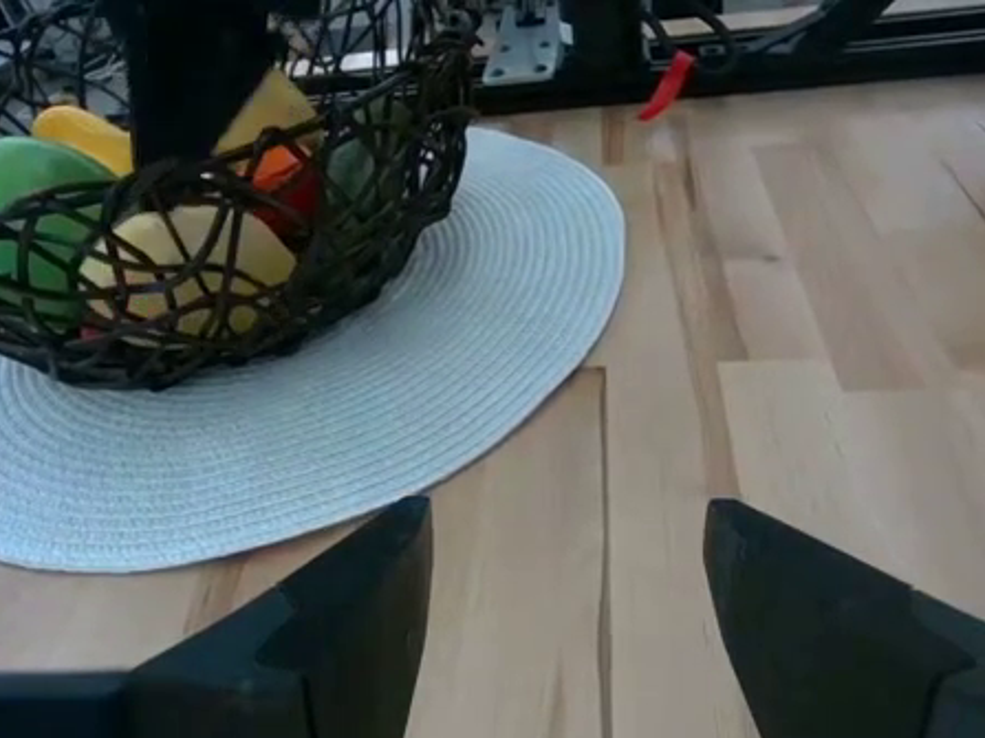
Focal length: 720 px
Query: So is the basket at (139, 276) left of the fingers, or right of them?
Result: Left.
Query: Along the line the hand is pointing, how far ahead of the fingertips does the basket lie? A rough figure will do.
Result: 165 mm.
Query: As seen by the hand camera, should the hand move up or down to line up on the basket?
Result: Up.
